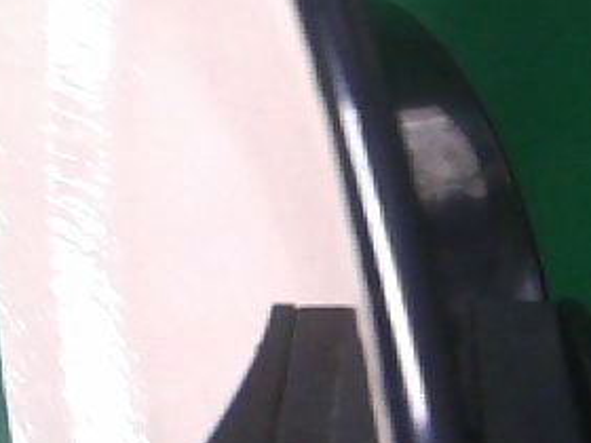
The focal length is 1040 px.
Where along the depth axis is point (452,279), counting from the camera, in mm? 118 mm
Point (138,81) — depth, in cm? 21.2 cm
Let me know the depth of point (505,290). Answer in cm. 12.7 cm
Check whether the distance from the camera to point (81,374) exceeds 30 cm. No
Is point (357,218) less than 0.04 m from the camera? No
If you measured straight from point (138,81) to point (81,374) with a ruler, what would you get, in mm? 73 mm
